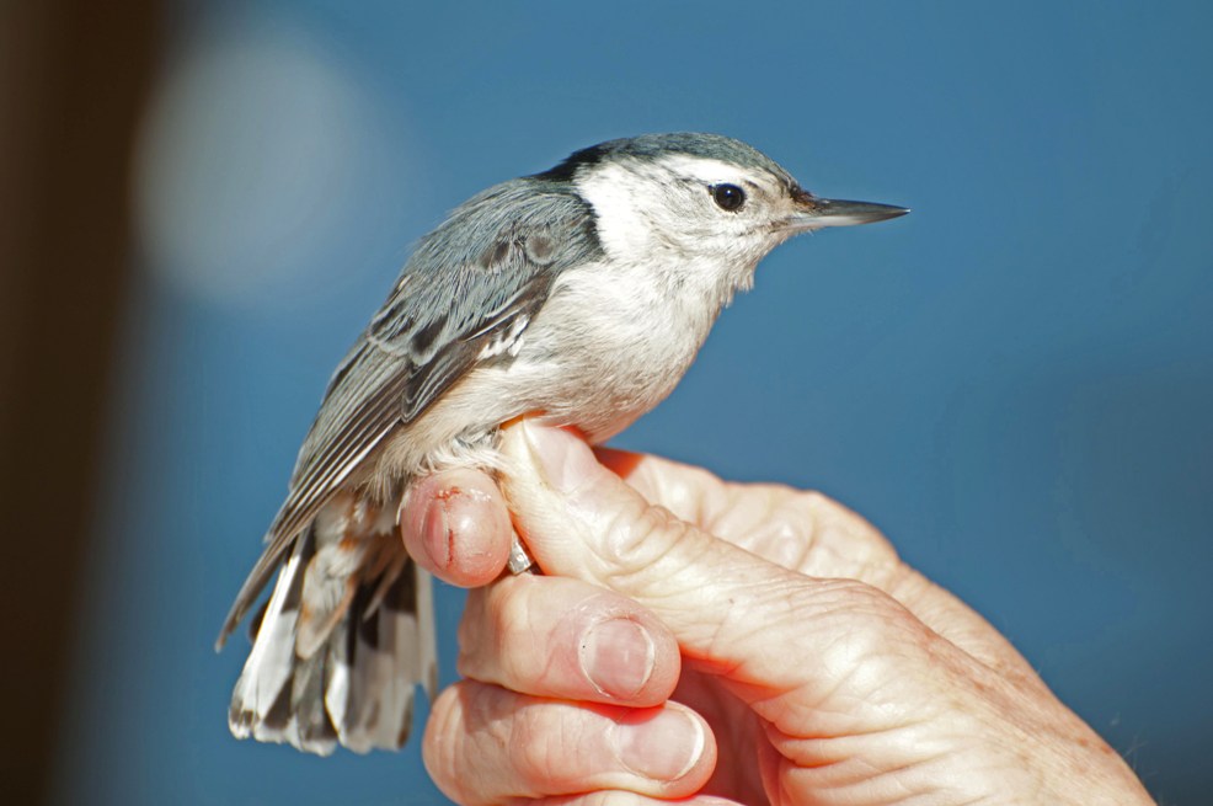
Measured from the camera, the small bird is 183 mm away.
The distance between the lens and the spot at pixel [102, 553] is 260 mm.
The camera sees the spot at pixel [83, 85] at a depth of 236 mm.
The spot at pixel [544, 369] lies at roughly 179 mm from the camera.
